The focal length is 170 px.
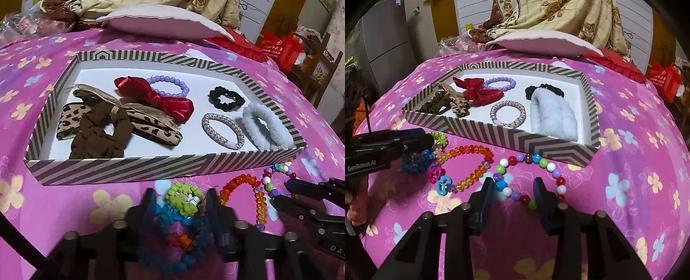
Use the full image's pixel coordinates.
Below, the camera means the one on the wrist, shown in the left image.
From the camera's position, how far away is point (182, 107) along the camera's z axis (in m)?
0.205

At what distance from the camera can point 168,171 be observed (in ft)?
0.442

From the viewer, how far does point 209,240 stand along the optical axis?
0.115 meters

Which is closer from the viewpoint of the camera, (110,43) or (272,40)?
(110,43)

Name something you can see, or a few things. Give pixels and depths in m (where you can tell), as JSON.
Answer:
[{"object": "black scrunchie", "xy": [226, 97], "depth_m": 0.283}, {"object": "fluffy pale scrunchie", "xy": [266, 126]}, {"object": "chunky blue-green bracelet", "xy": [181, 228]}, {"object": "red bow", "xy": [154, 97], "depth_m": 0.193}, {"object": "pink cushion", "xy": [165, 25], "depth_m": 0.400}, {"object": "silver band", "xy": [223, 130]}]

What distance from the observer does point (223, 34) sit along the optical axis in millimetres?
449

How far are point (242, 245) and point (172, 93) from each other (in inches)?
8.17

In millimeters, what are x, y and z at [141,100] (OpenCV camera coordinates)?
(-36, -48, 193)

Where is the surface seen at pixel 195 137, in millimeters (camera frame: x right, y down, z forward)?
(26, -3, 194)

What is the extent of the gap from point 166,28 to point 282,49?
992mm

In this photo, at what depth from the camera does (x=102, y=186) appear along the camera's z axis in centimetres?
12.8

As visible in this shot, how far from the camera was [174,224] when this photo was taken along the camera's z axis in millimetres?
121

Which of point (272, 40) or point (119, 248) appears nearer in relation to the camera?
point (119, 248)

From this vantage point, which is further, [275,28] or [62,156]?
[275,28]

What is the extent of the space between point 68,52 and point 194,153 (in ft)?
1.224

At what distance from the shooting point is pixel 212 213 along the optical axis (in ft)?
0.303

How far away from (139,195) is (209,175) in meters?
0.072

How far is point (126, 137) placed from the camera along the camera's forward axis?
0.493 ft
